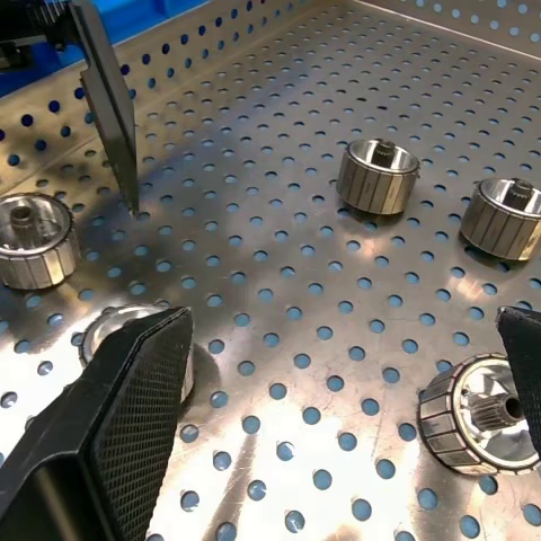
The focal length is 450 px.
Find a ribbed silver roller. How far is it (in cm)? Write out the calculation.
Position in the image: (24, 236)
Opposite edges: (16, 194), (35, 289)
Span in pixels = √((35 − 16)² + (289 − 194)²) = 97 px
Real span ≈ 4.1 cm
Depth = focal length × real span ÷ span in pixels = 450 × 4.1 ÷ 97 = 19.0 cm
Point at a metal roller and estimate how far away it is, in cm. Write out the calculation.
Position in the image: (378, 177)
Opposite edges: (342, 167), (413, 185)
Span in pixels = √((413 − 342)² + (185 − 167)²) = 73 px
Real span ≈ 3.4 cm
Depth = focal length × real span ÷ span in pixels = 450 × 3.4 ÷ 73 = 21.0 cm
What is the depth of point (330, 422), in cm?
15.8
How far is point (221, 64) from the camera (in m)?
0.299
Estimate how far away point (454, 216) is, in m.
0.224
